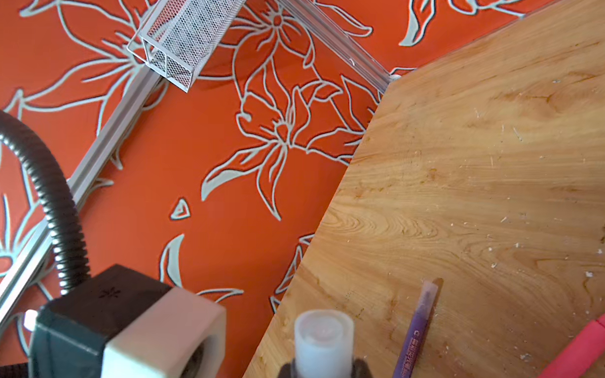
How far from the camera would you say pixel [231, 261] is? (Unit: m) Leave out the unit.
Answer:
0.705
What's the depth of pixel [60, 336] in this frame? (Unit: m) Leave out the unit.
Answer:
0.098
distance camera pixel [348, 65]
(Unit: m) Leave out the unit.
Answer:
0.796
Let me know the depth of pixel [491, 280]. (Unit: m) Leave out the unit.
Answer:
0.302
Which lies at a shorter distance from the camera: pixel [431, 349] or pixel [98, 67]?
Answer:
pixel [431, 349]
